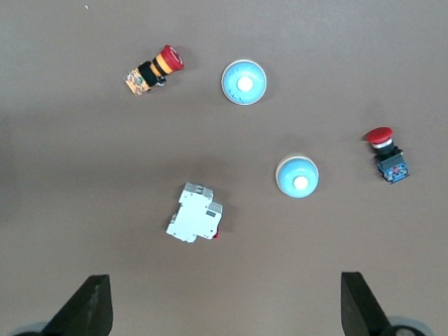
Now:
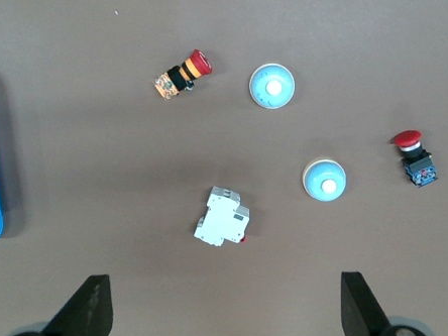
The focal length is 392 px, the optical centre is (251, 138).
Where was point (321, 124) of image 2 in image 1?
[293, 121]
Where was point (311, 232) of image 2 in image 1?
[284, 229]
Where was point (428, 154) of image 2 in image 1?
[399, 151]
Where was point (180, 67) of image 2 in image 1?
[151, 62]
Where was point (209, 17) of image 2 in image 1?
[180, 13]
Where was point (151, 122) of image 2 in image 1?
[123, 118]
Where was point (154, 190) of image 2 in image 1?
[127, 186]
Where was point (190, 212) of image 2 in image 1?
[162, 209]
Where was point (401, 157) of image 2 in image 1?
[373, 154]
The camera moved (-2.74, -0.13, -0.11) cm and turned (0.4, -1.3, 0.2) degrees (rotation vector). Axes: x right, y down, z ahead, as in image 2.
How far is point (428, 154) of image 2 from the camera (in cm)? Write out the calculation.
In image 1: (399, 151)
Lens distortion: small
With the camera's turn undone = (399, 151) rotated by (-0.4, 1.3, -0.2) degrees = (409, 153)
Shift in x = 409 − 428 = -19 px
Pixels from centre = 409 − 251 = 158 px
Depth = (focal length × move right − pixels from centre × move ahead) ÷ shift = (392 × (-2.74) − 158 × (-0.11)) ÷ (-19) = (-1074.08 − (-17.38)) ÷ (-19) = -1056.7 ÷ (-19) = 55.6 cm
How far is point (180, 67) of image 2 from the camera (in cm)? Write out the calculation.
In image 1: (151, 62)
Lens distortion: small
With the camera's turn undone = (151, 62) rotated by (-0.4, 1.3, -0.2) degrees = (160, 66)
Shift in x = 160 − 180 = -20 px
Pixels from centre = 160 − 251 = -91 px
Depth = (focal length × move right − pixels from centre × move ahead) ÷ shift = (392 × (-2.74) − (-91) × (-0.11)) ÷ (-20) = (-1074.08 − 10.01) ÷ (-20) = -1084.09 ÷ (-20) = 54.2 cm
